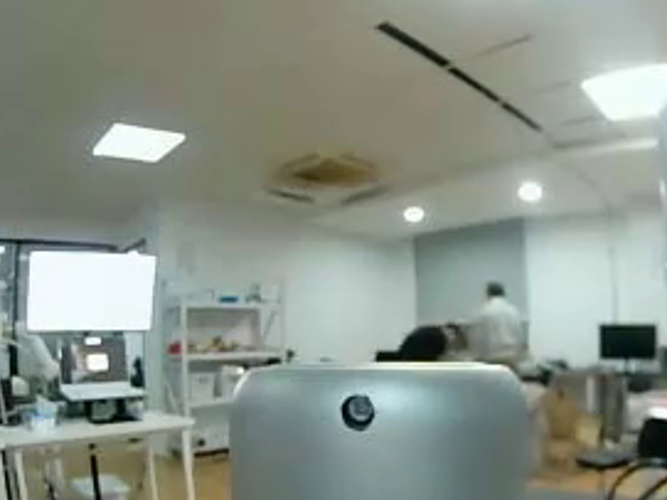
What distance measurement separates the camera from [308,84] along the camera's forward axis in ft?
10.391

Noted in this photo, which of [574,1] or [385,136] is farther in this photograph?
[385,136]

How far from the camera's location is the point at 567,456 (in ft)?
11.270

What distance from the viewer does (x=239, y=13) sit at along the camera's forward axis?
241.4 cm

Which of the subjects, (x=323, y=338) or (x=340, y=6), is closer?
(x=340, y=6)

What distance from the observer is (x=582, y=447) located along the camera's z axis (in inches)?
136.73

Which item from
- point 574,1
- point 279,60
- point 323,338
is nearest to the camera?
point 574,1

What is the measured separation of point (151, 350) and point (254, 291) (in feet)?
4.089

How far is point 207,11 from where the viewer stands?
2.380m

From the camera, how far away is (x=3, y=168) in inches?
153.53

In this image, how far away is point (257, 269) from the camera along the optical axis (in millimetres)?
5531

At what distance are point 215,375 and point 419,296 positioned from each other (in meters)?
2.681

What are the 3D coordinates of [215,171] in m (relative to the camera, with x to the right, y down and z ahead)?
(-1.052, -0.728, 4.569)

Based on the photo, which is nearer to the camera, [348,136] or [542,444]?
[542,444]

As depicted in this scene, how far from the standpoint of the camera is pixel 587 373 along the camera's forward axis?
458.7 centimetres

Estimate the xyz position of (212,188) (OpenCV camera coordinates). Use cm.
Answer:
(-117.3, -62.8, 500.3)

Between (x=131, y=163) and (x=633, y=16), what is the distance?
3790 mm

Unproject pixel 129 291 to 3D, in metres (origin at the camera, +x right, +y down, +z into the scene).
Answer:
(-0.953, 0.159, 2.304)

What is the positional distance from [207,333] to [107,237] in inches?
67.48

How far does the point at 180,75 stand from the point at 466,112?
1.887m

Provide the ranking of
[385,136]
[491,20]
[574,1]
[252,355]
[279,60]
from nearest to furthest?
[574,1] → [491,20] → [279,60] → [385,136] → [252,355]

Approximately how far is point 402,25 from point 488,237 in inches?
144.48

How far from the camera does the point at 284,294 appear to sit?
222.69 inches
